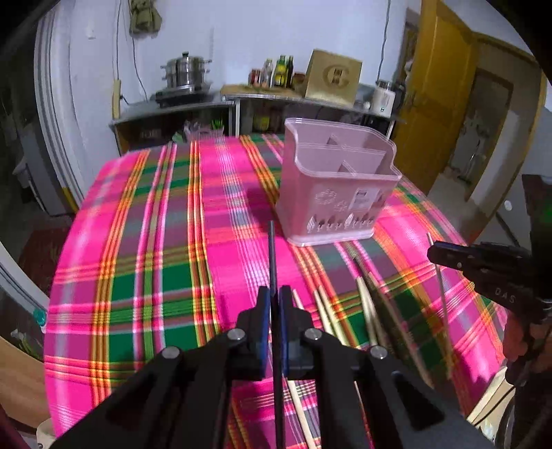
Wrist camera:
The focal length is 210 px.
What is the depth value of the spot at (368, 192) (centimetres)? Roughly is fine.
24 centimetres
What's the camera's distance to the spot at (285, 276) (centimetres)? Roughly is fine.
25 centimetres
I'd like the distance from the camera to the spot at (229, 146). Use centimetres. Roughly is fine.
48 centimetres
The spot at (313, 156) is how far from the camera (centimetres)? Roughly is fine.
24 centimetres
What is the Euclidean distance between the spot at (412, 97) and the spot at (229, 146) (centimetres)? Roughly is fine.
142 centimetres
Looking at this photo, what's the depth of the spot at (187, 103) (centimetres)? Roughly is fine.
90 centimetres
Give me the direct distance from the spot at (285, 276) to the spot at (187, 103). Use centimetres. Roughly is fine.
111 centimetres
